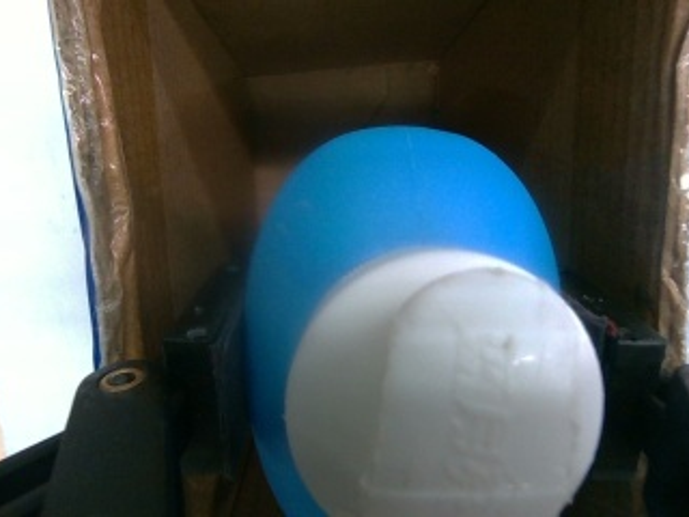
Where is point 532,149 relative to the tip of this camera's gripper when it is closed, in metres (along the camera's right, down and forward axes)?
(0.037, -0.035, 0.002)

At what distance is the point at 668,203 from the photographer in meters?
0.077

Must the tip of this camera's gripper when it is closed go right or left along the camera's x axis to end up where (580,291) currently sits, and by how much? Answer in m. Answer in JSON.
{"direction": "right", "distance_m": 0.031}

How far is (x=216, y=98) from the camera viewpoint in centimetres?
15.5

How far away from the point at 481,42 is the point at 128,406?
0.159 meters

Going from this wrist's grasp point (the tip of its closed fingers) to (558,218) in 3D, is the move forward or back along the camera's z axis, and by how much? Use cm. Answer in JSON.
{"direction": "back", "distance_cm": 1.8}

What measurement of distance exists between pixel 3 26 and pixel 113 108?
22.4 centimetres

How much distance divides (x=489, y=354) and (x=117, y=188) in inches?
2.45

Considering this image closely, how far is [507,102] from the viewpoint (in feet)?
0.430

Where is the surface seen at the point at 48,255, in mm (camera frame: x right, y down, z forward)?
(-156, -2, 245)

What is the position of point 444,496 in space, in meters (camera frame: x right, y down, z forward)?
(0.012, 0.029, 0.057)

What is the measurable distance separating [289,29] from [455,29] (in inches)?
2.52

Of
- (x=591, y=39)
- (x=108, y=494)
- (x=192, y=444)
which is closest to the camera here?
(x=108, y=494)

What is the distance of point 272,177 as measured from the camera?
23.5cm

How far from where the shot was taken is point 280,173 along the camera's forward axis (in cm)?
23.5

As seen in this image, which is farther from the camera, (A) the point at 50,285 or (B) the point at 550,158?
(A) the point at 50,285

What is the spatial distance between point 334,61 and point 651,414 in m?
0.191

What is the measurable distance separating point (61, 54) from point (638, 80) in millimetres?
96

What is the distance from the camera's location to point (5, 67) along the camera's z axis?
234 millimetres

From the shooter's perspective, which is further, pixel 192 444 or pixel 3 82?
pixel 3 82

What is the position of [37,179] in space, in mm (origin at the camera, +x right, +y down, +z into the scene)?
(-159, -41, 240)

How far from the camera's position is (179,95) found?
11.5cm

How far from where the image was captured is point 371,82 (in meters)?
0.228

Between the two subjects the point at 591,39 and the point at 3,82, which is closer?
the point at 591,39

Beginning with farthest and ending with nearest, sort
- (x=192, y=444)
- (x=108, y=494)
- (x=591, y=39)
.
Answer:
(x=591, y=39), (x=192, y=444), (x=108, y=494)

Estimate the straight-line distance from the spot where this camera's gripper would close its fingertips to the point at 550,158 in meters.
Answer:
0.053

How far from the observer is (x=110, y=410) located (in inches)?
2.43
